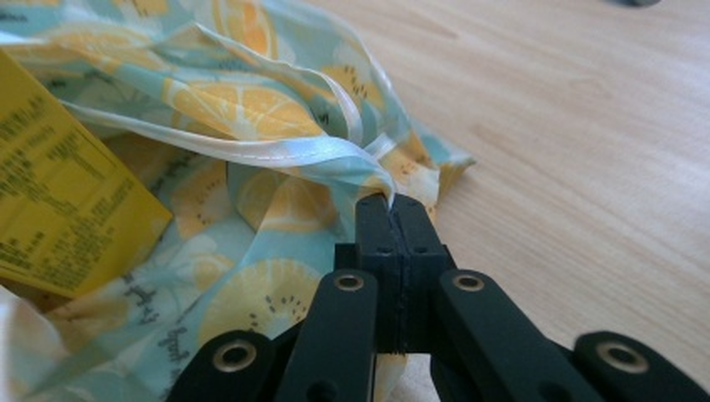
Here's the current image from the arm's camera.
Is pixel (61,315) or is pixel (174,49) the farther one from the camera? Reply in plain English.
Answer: I'd go with pixel (174,49).
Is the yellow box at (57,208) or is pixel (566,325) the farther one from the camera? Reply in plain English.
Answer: I'd go with pixel (566,325).
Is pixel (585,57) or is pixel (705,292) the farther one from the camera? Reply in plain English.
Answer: I'd go with pixel (585,57).
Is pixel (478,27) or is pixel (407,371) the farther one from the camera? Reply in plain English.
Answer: I'd go with pixel (478,27).
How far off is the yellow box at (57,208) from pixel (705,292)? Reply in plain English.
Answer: 21.8 cm or so.
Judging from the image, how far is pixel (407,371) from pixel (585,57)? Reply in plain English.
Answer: It's about 18.5 cm.
